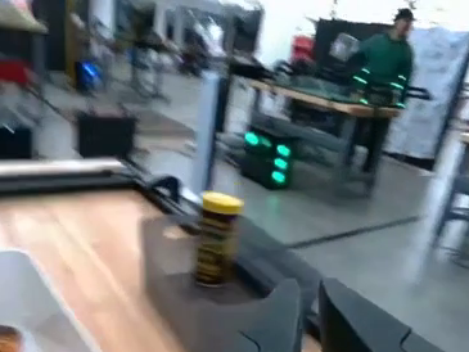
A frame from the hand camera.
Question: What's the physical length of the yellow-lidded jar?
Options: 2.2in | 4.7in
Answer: 4.7in

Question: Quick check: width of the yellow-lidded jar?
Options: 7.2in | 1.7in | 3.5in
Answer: 1.7in

